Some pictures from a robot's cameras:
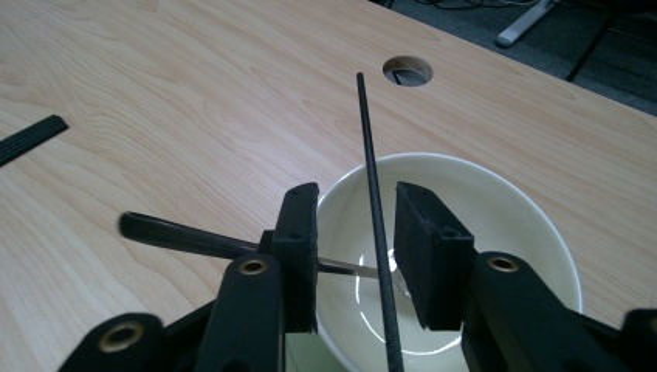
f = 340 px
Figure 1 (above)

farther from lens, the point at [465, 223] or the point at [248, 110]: the point at [248, 110]
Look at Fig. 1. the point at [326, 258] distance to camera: 17 cm
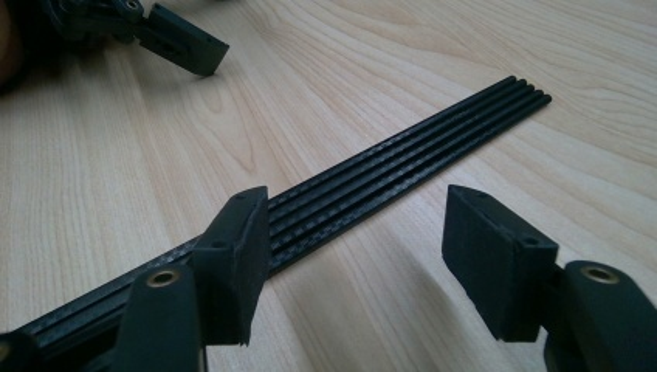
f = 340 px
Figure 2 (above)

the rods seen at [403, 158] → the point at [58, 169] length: 17 cm
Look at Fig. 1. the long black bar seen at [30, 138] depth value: 29 cm
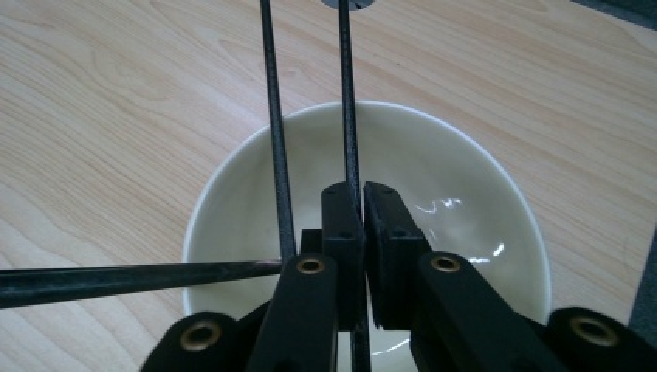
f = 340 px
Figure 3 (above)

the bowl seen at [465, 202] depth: 14 cm
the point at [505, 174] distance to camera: 12 cm
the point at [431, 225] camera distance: 16 cm
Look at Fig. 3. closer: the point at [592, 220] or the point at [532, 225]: the point at [532, 225]
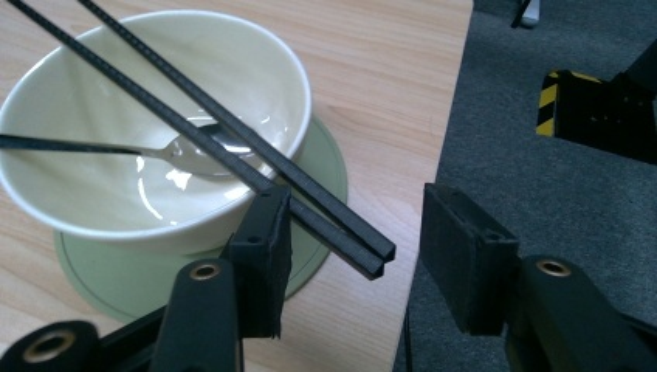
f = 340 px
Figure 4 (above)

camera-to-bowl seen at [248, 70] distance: 18 cm
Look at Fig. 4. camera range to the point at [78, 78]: 15 cm
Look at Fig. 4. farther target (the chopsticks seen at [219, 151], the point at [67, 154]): the point at [67, 154]
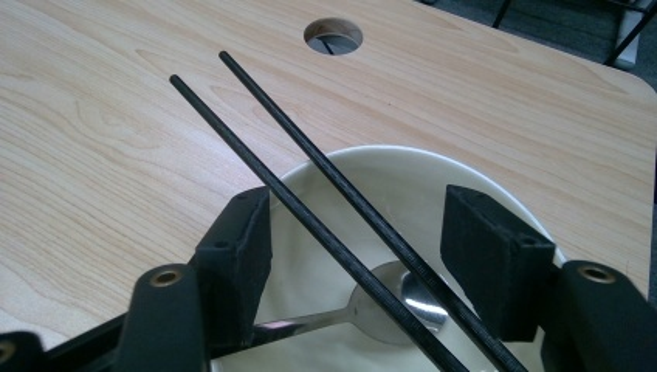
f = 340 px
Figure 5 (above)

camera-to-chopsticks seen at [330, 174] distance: 13 cm
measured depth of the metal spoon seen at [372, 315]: 14 cm
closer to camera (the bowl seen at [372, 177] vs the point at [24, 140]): the bowl seen at [372, 177]
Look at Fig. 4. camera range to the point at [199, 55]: 18 cm
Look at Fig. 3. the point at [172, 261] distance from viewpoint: 18 cm
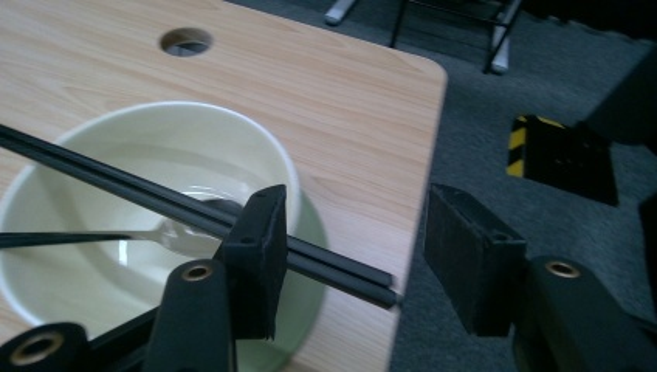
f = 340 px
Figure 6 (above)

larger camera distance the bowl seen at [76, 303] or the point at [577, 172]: the point at [577, 172]
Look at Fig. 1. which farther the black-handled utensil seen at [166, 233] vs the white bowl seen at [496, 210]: the white bowl
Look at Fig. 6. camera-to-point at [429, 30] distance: 162 cm
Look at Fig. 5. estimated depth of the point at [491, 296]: 8 cm
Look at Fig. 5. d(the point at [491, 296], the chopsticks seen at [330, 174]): 7 cm
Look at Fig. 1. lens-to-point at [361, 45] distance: 36 cm
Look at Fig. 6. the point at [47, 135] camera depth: 25 cm
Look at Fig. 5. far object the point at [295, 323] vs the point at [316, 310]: the point at [316, 310]
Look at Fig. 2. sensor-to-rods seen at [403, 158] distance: 14 cm
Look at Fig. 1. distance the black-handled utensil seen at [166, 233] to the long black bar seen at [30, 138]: 27 cm
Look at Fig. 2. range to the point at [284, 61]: 20 cm
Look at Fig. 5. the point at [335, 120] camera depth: 24 cm
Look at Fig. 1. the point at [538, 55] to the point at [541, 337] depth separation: 134 cm
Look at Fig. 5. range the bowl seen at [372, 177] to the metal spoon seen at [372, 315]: 6 cm
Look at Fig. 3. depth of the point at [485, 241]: 14 cm
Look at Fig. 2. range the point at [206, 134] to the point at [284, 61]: 7 cm
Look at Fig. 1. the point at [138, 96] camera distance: 32 cm
